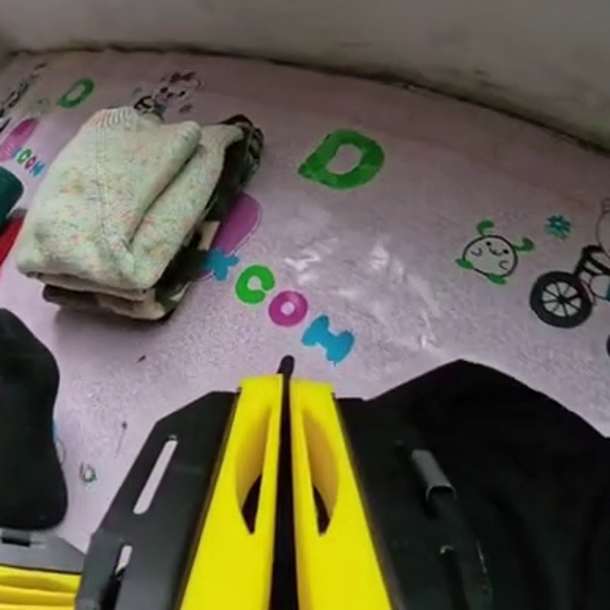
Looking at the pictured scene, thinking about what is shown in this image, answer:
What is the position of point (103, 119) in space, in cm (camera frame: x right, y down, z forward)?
(-21.9, -21.3, 44.2)

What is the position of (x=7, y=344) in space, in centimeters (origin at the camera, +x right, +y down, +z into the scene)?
(-23.5, 2.4, 29.8)

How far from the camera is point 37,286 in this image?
1.670 feet

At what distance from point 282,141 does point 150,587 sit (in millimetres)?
488

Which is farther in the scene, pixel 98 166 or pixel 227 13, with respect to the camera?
pixel 227 13

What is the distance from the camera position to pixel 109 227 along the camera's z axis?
0.345 metres

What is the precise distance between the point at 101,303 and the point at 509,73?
455mm

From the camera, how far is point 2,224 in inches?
22.85

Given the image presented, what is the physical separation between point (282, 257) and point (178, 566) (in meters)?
0.356

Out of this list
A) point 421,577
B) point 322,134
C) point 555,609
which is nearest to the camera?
point 421,577

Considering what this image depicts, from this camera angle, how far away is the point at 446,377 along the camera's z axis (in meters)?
0.300

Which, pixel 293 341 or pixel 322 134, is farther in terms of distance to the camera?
pixel 322 134

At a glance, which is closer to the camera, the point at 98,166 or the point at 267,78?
the point at 98,166

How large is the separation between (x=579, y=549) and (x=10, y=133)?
1139 millimetres

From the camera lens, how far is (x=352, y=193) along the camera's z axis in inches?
16.49

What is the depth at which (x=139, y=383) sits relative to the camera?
388 mm

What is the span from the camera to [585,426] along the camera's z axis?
0.255 metres

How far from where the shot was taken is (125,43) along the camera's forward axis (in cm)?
76.4

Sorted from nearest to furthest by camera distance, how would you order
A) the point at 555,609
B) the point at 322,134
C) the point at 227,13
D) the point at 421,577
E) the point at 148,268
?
the point at 421,577 < the point at 555,609 < the point at 148,268 < the point at 322,134 < the point at 227,13

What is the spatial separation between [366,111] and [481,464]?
382 millimetres

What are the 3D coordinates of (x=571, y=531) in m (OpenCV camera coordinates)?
(0.176, 0.139, 0.230)

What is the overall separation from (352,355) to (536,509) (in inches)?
6.93

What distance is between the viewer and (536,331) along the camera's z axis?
30.7 centimetres
